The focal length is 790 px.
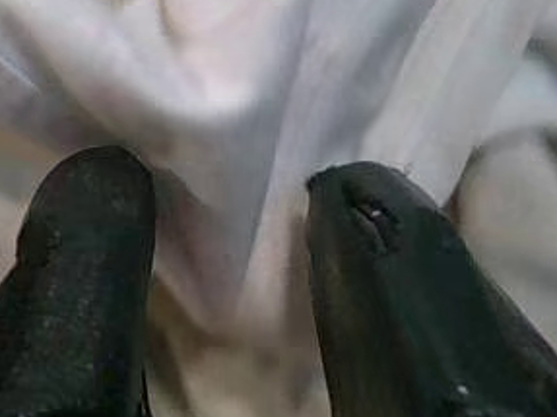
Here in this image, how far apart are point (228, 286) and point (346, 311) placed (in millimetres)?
27

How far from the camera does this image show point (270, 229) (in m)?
0.103

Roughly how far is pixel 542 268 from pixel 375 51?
40 mm

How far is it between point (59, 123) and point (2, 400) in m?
0.045

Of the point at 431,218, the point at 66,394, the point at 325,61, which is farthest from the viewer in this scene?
the point at 325,61

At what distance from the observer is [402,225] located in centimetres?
8.2

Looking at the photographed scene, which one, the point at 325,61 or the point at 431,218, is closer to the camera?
the point at 431,218

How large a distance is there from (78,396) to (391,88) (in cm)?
8.0

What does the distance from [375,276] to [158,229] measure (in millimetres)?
35

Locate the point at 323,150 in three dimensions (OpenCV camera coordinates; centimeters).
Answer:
(0.6, -0.8, 11.2)

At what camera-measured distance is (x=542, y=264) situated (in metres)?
0.125

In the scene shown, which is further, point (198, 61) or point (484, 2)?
point (484, 2)

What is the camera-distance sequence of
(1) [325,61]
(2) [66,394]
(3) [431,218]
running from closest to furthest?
(2) [66,394] < (3) [431,218] < (1) [325,61]

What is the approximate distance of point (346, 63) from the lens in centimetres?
11.6

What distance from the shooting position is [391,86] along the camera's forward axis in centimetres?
12.6

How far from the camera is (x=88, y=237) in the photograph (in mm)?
76

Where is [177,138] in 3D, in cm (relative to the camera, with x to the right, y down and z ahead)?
(-1.2, -0.8, 9.0)

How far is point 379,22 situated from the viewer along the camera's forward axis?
122mm

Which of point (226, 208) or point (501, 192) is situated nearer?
point (226, 208)

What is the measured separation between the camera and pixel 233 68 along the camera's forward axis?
0.304 feet

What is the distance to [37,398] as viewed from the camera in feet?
0.197

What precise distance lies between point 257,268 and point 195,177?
0.018 m

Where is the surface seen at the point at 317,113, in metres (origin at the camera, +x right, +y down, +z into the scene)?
(0.005, -0.013, 0.111)
